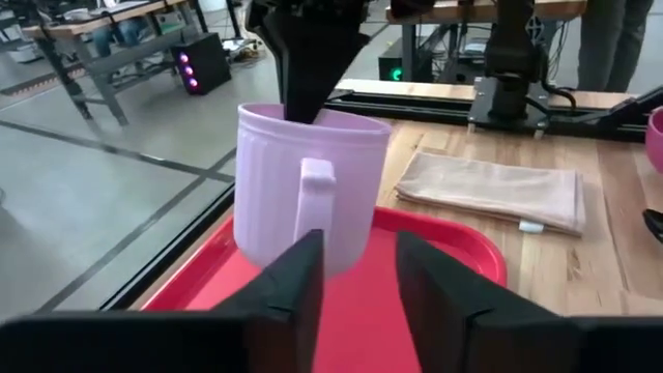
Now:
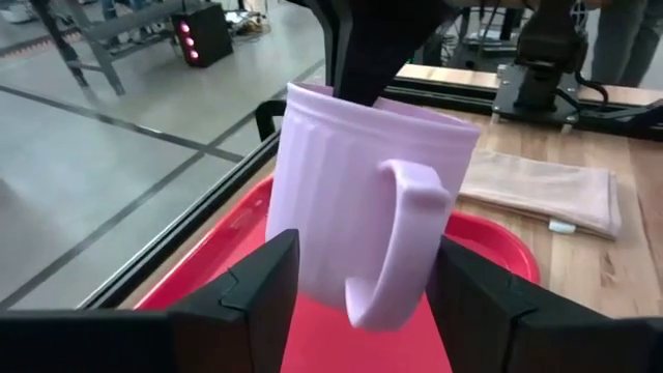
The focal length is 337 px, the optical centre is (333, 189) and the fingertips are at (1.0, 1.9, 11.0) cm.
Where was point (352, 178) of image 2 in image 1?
[286, 181]
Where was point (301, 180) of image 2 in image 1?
[250, 189]
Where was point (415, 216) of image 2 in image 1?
[315, 197]
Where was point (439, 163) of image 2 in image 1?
[353, 162]
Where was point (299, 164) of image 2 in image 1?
[247, 174]
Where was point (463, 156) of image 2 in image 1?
[376, 156]
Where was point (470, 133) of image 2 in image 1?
[377, 135]
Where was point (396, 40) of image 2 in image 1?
[328, 63]
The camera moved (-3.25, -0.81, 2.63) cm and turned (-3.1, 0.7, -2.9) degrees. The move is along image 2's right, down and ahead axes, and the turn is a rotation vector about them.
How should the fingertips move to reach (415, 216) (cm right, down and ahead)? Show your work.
Same point in image 1: (315, 197)
Lens distortion: small
Without the rotation = (315, 197) rotated by (3.1, -0.7, 2.9) degrees = (311, 178)
Shift in x = 311 - 415 = -104 px
Pixels from centre = 311 - 333 = -22 px
Depth = (focal length * move right - pixels from centre * move ahead) / shift = (337 * (-3.25) - (-22) * 2.63) / (-104) = (-1095.25 - (-57.86)) / (-104) = -1037.39 / (-104) = 10.0 cm
Right of the camera = (x - centre x) * depth / focal length = (415 - 333) * 10.0 / 337 = 2.4 cm
Down from the camera = (y - centre y) * depth / focal length = (216 - 189) * 10.0 / 337 = 0.8 cm
From the fingertips = (right, down, depth) - fingertips = (2.4, 0.8, 10.0) - (1.0, 1.9, 11.0) = (1.4, -1.1, -1.0) cm
Is that point where the fingertips would close? maybe
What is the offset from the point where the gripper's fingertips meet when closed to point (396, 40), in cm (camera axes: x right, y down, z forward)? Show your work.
Same point in image 1: (328, 63)
Lens distortion: small
Without the rotation = (328, 63) rotated by (3.1, -0.7, 2.9) degrees = (331, 42)
Shift in x = 331 - 396 = -65 px
Pixels from centre = 331 - 333 = -2 px
Depth = (focal length * move right - pixels from centre * move ahead) / shift = (337 * (-3.25) - (-2) * 2.63) / (-65) = (-1095.25 - (-5.26)) / (-65) = -1089.99 / (-65) = 16.8 cm
Right of the camera = (x - centre x) * depth / focal length = (396 - 333) * 16.8 / 337 = 3.1 cm
Down from the camera = (y - centre y) * depth / focal length = (40 - 189) * 16.8 / 337 = -7.4 cm
From the fingertips = (right, down, depth) - fingertips = (3.1, -7.4, 16.8) - (1.0, 1.9, 11.0) = (2.1, -9.3, 5.8) cm
Is that point where the fingertips would close? no
